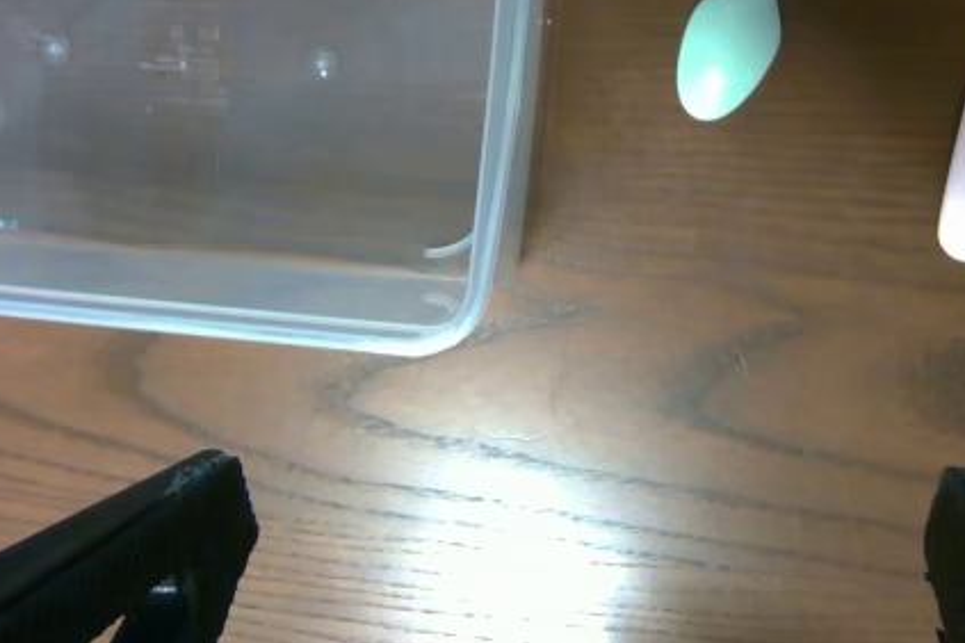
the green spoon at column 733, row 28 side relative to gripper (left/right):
right
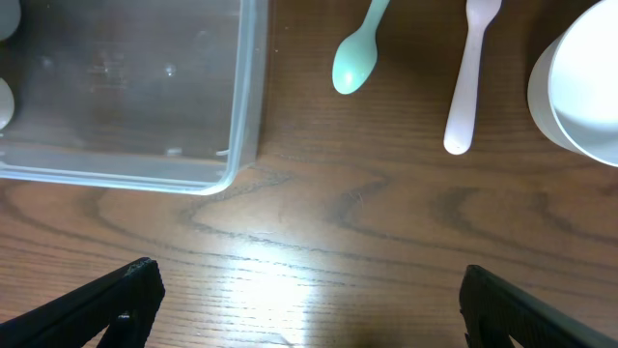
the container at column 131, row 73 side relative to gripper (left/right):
left
